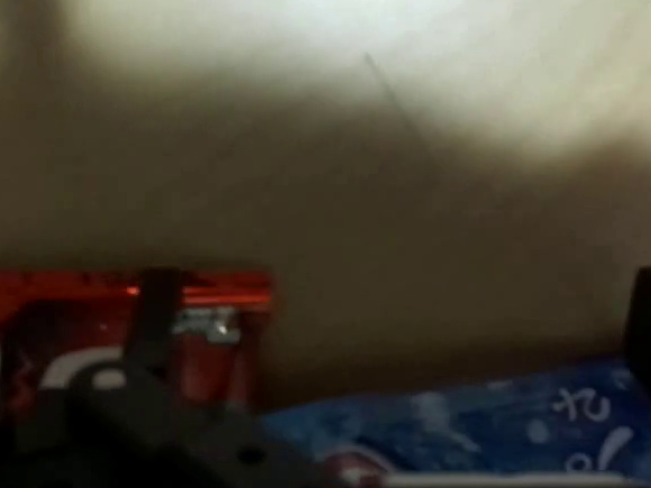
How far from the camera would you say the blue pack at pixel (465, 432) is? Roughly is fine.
~174 mm
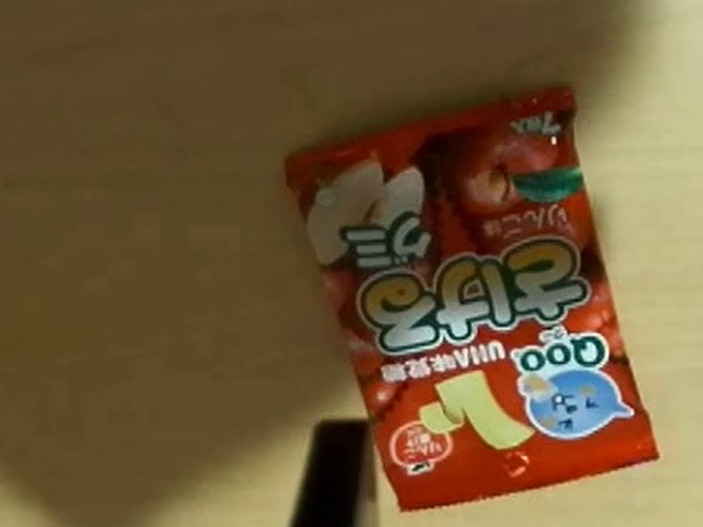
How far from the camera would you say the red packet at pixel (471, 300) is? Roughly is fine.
~415 mm
